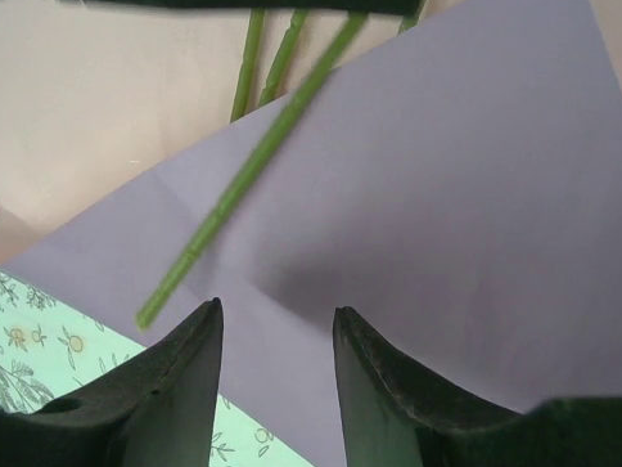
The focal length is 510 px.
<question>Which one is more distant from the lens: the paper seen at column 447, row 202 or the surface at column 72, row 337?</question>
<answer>surface at column 72, row 337</answer>
